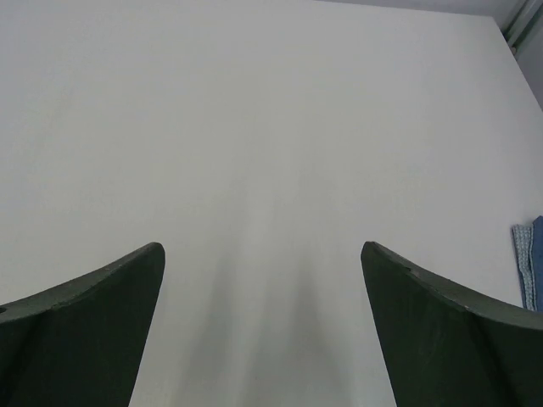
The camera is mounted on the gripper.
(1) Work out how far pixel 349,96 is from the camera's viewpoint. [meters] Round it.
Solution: 0.33
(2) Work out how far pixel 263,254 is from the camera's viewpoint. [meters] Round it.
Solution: 0.23
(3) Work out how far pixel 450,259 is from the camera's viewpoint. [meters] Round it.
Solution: 0.24
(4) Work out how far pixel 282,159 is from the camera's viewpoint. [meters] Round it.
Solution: 0.28
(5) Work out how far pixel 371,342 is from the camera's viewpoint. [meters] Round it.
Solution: 0.20
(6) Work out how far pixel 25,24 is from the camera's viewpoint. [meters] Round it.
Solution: 0.37
